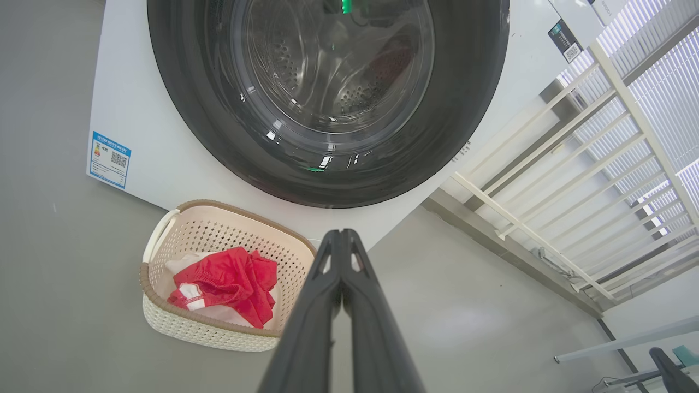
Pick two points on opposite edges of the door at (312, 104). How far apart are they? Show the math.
Real size ≈ 46.7 cm
Opposite edges: (173, 104), (489, 104)
Size in the image = 489 - 173 = 316 px
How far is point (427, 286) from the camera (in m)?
0.977
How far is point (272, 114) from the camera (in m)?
0.467
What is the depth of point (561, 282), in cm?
180.1
